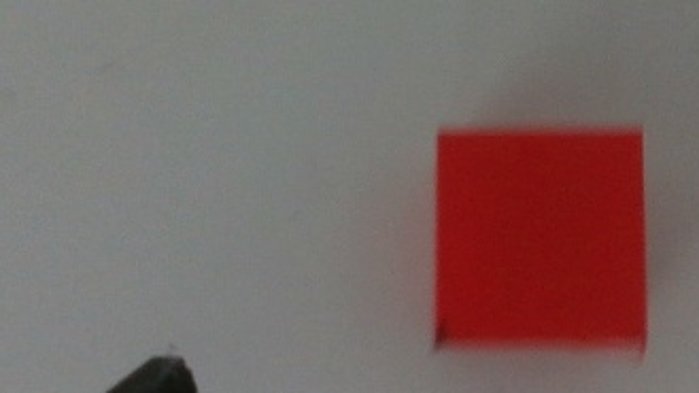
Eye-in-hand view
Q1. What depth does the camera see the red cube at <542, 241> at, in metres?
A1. Roughly 0.228 m.

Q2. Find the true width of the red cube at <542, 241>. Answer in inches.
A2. About 1.9 in across.

